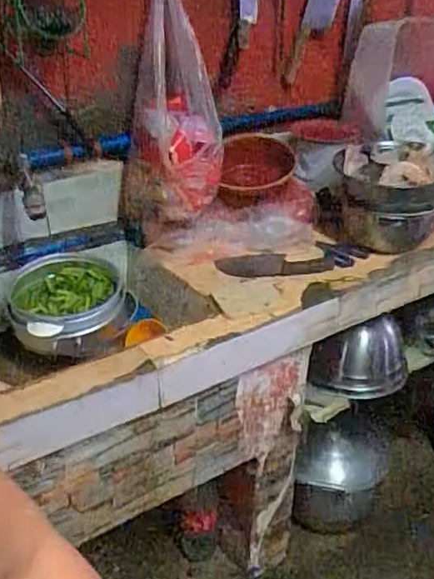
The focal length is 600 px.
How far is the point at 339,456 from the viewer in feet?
5.10

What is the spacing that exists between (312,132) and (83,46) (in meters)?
0.63

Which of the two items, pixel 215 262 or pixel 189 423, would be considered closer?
pixel 189 423

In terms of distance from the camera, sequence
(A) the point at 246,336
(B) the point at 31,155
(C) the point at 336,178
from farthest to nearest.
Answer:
(C) the point at 336,178
(B) the point at 31,155
(A) the point at 246,336

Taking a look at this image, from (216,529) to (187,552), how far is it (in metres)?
0.10

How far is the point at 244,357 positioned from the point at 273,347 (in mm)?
67

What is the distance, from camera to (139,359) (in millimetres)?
1003

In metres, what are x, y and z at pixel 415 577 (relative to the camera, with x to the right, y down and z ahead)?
(0.515, 0.749, 1.558)

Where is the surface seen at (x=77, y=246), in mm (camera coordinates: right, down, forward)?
(-302, -93, 1284)

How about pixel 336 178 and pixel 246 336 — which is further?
pixel 336 178

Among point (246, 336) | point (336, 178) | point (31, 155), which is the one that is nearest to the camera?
point (246, 336)

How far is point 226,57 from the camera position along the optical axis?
140.9 centimetres

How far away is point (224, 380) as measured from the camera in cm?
109.5

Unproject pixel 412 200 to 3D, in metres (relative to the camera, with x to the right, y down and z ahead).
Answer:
(0.414, -0.189, 1.266)

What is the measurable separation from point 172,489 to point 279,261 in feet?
1.72

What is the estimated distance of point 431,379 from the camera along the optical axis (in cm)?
191.3

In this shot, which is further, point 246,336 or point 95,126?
point 95,126

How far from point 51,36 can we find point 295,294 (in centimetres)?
68.4

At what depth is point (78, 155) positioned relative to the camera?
4.163ft

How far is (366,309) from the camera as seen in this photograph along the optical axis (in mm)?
1244

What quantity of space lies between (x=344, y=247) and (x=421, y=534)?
35.29 inches

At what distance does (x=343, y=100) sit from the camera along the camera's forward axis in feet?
5.02

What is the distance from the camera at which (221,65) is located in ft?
4.72
